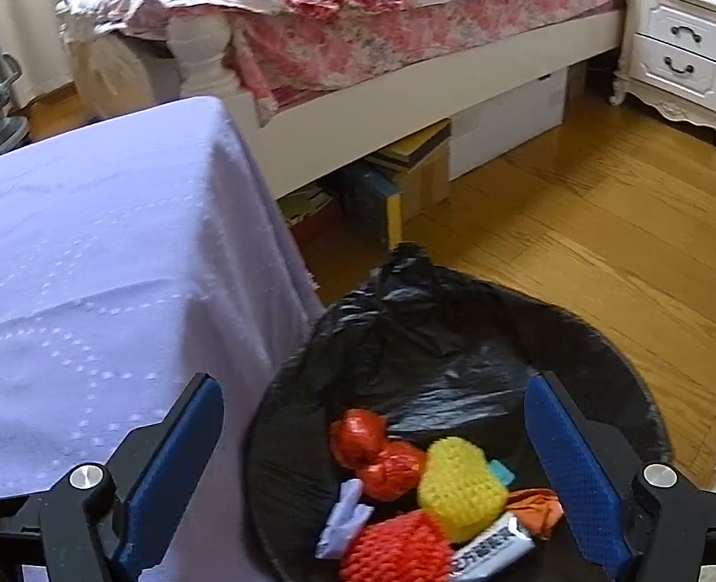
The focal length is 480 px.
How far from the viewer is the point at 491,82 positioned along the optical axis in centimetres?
110.2

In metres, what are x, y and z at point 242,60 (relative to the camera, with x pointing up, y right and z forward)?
(0.335, -0.173, 0.626)

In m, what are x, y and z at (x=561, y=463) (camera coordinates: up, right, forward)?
(-0.037, 0.042, 0.089)

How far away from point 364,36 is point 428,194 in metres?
0.470

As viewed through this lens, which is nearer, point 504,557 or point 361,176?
point 504,557

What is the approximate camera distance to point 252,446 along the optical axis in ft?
0.943

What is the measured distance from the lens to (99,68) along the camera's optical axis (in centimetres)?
134.4

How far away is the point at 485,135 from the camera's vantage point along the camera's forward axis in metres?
1.251

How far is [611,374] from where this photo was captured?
0.297m

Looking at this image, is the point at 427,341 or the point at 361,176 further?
the point at 361,176

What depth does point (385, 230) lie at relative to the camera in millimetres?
1067

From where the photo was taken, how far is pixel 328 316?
356mm

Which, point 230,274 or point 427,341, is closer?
point 230,274

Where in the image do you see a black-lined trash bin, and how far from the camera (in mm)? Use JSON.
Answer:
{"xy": [621, 378], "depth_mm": 291}

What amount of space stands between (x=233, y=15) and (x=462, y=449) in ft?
2.031

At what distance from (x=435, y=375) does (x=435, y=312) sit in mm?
52

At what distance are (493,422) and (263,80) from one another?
58.0 centimetres

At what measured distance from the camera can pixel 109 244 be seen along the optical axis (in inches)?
9.26
